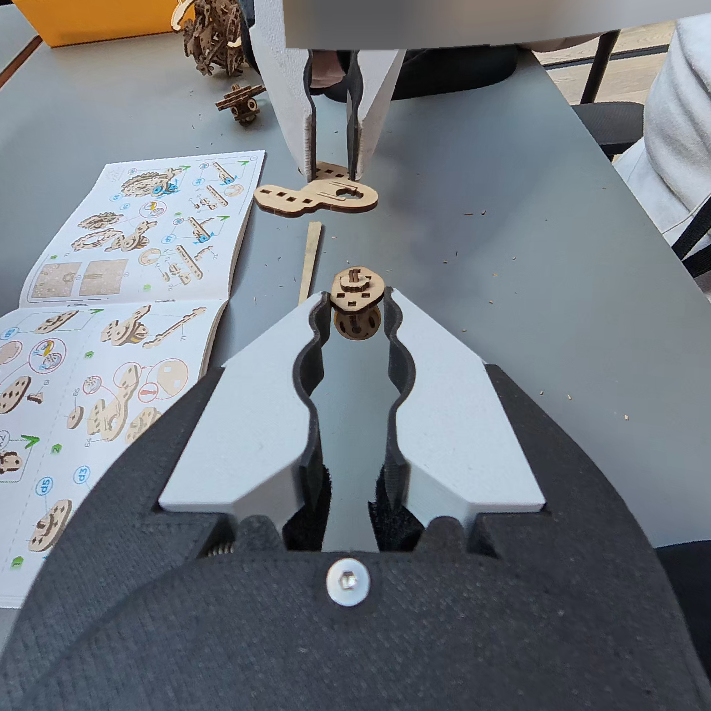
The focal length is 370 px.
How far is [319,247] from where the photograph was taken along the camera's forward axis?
0.780 ft

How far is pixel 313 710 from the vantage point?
43mm

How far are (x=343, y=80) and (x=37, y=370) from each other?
31.3cm

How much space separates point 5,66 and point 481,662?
28.03 inches

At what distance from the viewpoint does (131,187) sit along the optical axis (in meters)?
0.288

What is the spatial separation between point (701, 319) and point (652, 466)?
0.088 m

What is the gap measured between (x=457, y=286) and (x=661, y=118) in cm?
20.3

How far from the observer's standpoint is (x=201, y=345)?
0.198 metres

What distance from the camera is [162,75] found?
1.245ft

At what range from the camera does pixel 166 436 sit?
0.078 metres

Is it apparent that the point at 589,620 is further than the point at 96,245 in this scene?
No

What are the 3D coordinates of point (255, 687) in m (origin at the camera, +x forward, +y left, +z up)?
(0.045, 0.011, -0.037)

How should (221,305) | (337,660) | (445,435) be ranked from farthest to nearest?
1. (221,305)
2. (445,435)
3. (337,660)

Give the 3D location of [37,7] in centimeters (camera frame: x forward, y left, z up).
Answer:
(40.5, 37.7, 41.3)

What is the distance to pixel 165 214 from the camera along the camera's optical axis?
0.263 m

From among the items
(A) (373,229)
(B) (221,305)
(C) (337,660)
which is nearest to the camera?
(C) (337,660)

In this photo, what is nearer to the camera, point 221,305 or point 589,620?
point 589,620

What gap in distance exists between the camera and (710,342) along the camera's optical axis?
0.180 meters

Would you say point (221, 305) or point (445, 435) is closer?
point (445, 435)

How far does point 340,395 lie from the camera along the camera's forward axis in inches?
7.45

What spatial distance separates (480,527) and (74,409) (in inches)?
8.16

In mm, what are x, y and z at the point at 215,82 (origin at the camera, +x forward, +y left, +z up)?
(359, 145, 284)
